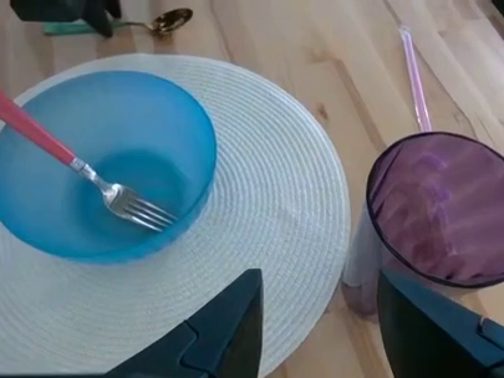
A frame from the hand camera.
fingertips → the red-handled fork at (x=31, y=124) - 314mm.
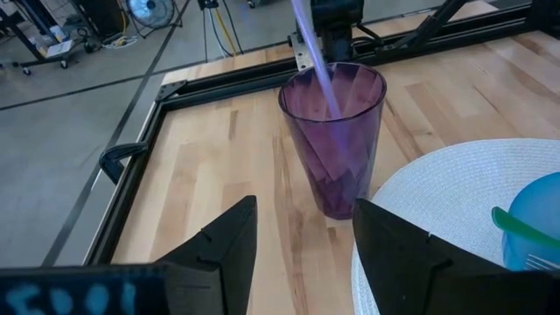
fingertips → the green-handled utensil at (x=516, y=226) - 201mm.
